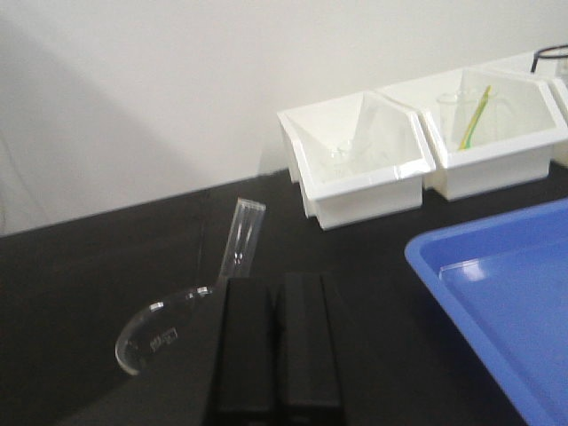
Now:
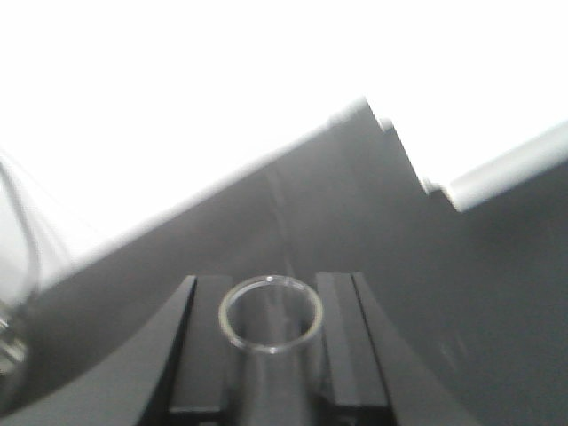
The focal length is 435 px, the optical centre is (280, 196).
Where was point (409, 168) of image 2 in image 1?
[304, 206]
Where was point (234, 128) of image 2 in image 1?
[186, 151]
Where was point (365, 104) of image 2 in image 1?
[287, 164]
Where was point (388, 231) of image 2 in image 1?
[277, 237]
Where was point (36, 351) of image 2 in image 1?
out of view
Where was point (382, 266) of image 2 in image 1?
[267, 254]
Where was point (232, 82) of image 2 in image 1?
[196, 117]
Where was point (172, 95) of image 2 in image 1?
[148, 111]
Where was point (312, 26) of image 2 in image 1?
[265, 97]
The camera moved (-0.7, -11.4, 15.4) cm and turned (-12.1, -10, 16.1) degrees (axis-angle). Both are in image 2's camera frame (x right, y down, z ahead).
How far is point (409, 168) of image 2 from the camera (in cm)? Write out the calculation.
In image 1: (304, 206)
Lens distortion: small
With the camera's turn undone = (304, 206) rotated by (12.1, 10, -16.1) degrees = (371, 95)
Disparity in y = 95 - 168 = -73 px
Pixels from centre = 95 - 196 = -101 px
Depth = (focal length · move down - pixels from centre · move ahead) / disparity = (435 · (-11.4) - (-101) · 15.4) / (-73) = (-4959 - (-1555.4)) / (-73) = -3403.6 / (-73) = 46.6 cm
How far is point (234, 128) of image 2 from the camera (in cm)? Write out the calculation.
In image 1: (186, 151)
Lens distortion: small
With the camera's turn undone = (186, 151) rotated by (12.1, 10, -16.1) degrees = (239, 76)
Disparity in y = 76 - 128 = -52 px
Pixels from centre = 76 - 196 = -120 px
Depth = (focal length · move down - pixels from centre · move ahead) / disparity = (435 · (-11.4) - (-120) · 15.4) / (-52) = (-4959 - (-1848)) / (-52) = -3111 / (-52) = 59.8 cm
